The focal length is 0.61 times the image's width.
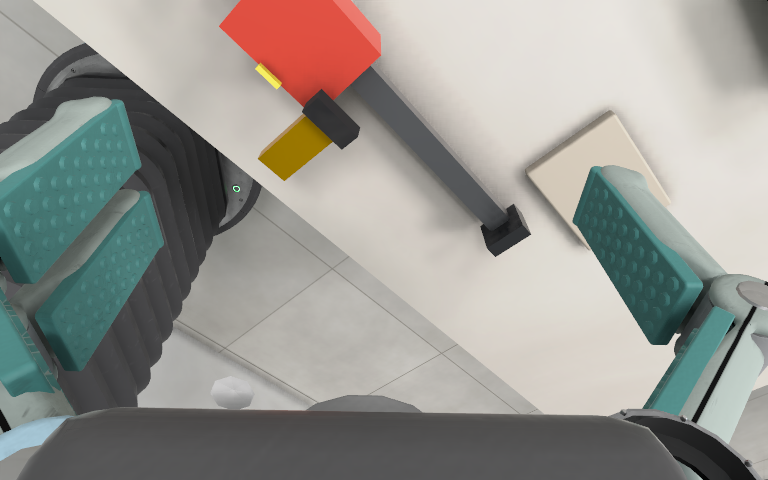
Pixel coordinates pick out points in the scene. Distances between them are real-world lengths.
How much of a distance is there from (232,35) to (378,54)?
103 millimetres

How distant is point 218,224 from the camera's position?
1094 millimetres

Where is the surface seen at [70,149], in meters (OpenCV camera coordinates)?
(-0.064, -0.019, 0.097)

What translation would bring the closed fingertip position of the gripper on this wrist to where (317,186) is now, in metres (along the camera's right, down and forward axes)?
(-0.068, -0.043, 0.384)

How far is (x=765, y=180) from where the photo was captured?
1.704 feet

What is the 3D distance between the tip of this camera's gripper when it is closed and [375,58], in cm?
24.0

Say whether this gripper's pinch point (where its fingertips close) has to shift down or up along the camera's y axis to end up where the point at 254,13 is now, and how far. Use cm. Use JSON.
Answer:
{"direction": "up", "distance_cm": 13.9}

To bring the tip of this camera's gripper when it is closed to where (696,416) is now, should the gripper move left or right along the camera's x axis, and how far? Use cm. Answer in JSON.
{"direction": "right", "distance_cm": 4.9}

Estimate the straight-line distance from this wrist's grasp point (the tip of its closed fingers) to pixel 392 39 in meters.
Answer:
0.336

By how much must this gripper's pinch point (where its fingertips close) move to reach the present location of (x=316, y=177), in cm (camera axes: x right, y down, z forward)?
(-6.8, -5.2, 37.7)

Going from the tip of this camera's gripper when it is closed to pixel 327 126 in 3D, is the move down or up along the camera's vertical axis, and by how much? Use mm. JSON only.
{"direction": "up", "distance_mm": 67}

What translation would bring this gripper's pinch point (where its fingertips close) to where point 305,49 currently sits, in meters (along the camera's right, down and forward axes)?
(-0.051, -0.121, 0.206)

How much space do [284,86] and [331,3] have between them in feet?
0.224

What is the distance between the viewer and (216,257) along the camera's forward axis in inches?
61.95

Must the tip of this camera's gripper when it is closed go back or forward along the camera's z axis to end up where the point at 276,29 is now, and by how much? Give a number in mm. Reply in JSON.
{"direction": "forward", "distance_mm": 198}

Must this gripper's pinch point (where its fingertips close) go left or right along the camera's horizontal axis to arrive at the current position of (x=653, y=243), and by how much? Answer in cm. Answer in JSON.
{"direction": "right", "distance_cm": 6.2}

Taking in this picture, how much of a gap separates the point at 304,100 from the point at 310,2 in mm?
69

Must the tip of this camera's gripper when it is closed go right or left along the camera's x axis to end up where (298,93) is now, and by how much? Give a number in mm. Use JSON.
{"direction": "left", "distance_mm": 60}

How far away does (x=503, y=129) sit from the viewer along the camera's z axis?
0.479 meters

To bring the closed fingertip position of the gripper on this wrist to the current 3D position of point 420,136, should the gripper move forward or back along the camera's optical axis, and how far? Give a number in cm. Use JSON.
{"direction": "forward", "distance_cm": 30.9}
